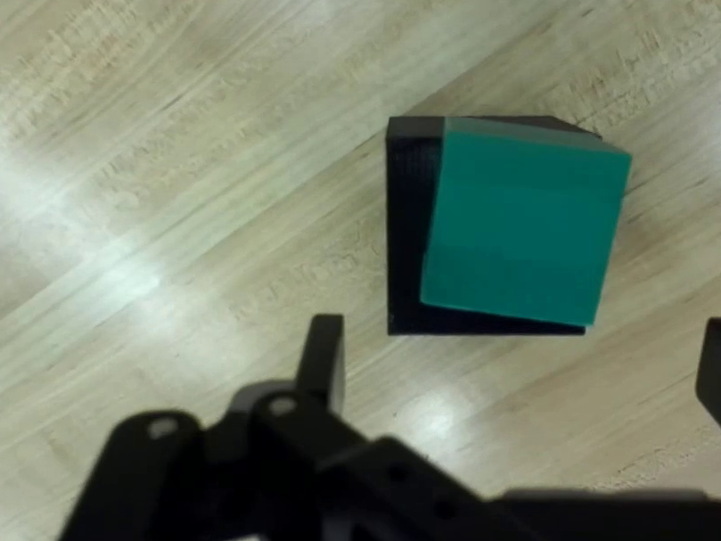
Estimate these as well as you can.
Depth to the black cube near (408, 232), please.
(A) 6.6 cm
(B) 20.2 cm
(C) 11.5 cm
(B) 20.2 cm
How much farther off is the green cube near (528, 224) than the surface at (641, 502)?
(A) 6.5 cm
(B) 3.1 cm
(A) 6.5 cm
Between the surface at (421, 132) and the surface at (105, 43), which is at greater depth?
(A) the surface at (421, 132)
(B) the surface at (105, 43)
(B) the surface at (105, 43)
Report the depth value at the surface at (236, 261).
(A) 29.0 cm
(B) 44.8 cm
(A) 29.0 cm
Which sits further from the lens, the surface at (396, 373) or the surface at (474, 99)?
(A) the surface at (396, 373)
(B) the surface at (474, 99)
(A) the surface at (396, 373)
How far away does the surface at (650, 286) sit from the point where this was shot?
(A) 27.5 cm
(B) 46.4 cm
(A) 27.5 cm
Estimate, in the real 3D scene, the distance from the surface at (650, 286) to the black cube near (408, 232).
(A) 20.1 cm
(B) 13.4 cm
(B) 13.4 cm
